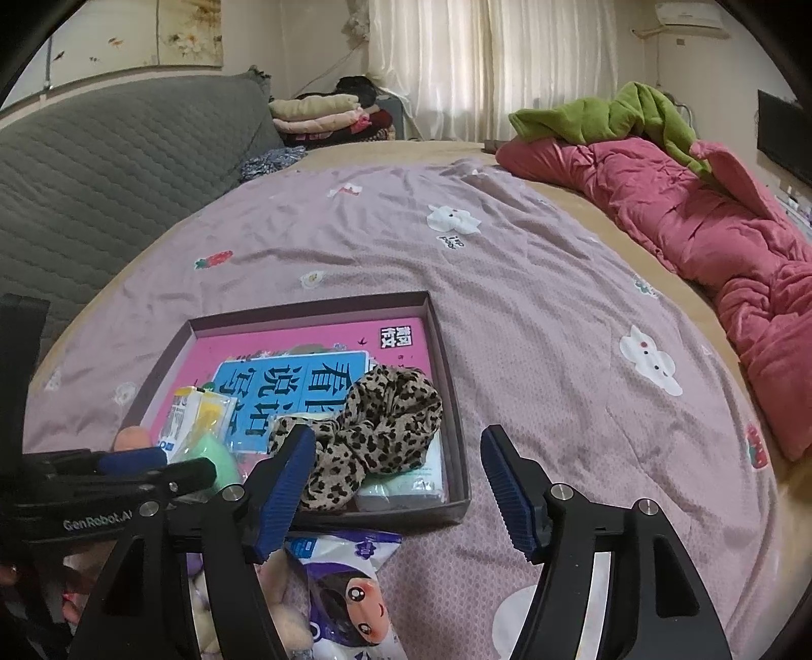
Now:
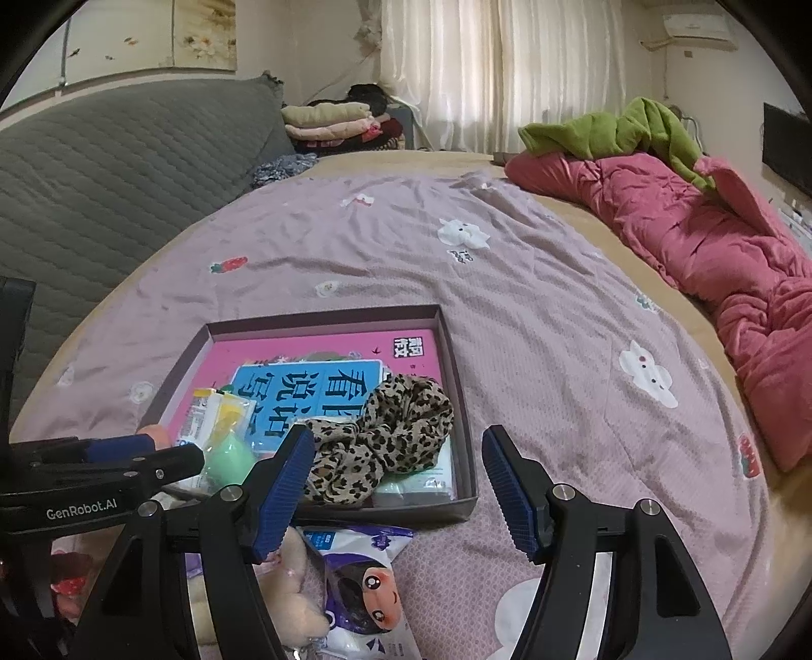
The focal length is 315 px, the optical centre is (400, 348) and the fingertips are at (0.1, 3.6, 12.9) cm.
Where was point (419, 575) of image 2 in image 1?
[410, 583]
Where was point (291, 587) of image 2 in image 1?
[275, 596]
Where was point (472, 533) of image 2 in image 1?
[466, 537]
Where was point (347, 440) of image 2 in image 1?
[325, 439]
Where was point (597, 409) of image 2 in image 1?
[598, 399]
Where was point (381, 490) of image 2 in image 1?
[364, 493]
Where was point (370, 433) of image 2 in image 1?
[350, 430]
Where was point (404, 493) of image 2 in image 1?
[390, 495]
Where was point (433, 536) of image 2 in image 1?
[424, 541]
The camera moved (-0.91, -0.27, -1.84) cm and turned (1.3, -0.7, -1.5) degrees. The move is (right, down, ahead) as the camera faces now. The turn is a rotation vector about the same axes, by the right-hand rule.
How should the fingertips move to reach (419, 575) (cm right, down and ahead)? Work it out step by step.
In image 1: (410, 583)
Lens distortion: too large to triangulate
Estimated depth ≈ 16.7 cm
Right of the camera ≈ 1.3 cm
Down from the camera ≈ 14.9 cm
From the fingertips = (right, down, depth) − fingertips = (1.3, 14.9, 16.7) − (0.1, 3.6, 12.9) = (1.2, 11.3, 3.8) cm
Between the fingers? no
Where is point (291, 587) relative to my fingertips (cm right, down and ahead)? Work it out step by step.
In image 1: (275, 596)
Lens distortion: too large to triangulate
Estimated depth ≈ 14.0 cm
Right of the camera ≈ -6.6 cm
Down from the camera ≈ 14.4 cm
From the fingertips = (right, down, depth) − fingertips = (-6.6, 14.4, 14.0) − (0.1, 3.6, 12.9) = (-6.7, 10.8, 1.1) cm
Between the fingers? no
